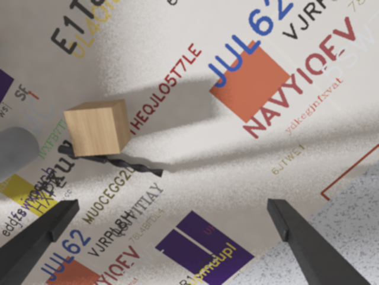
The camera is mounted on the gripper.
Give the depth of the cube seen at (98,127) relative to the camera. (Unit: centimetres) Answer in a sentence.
In camera coordinates, the cube seen at (98,127) has a depth of 11.2 centimetres.
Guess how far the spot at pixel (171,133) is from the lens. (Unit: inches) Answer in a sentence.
The estimated depth of the spot at pixel (171,133) from the camera is 5.3 inches.
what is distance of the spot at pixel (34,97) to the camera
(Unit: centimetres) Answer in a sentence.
The z-distance from the camera to the spot at pixel (34,97) is 13.1 centimetres.
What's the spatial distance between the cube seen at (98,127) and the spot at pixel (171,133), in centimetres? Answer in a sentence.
The vector from the cube seen at (98,127) to the spot at pixel (171,133) has a length of 3.8 centimetres.
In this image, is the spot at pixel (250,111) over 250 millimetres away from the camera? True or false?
false
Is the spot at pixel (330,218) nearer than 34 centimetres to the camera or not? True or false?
true
